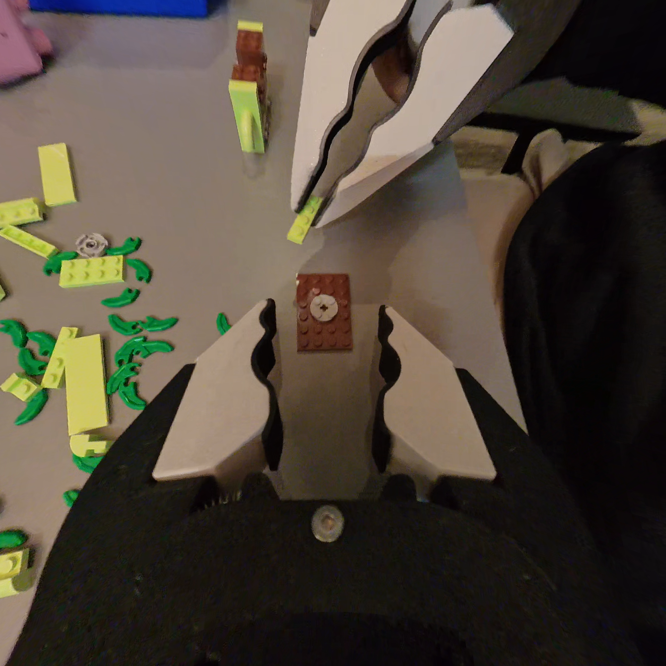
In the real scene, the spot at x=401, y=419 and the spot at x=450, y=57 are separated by 134mm, point to point.
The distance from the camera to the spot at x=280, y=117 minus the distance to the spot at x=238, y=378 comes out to 129mm.
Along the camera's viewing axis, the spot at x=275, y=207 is 190mm out.
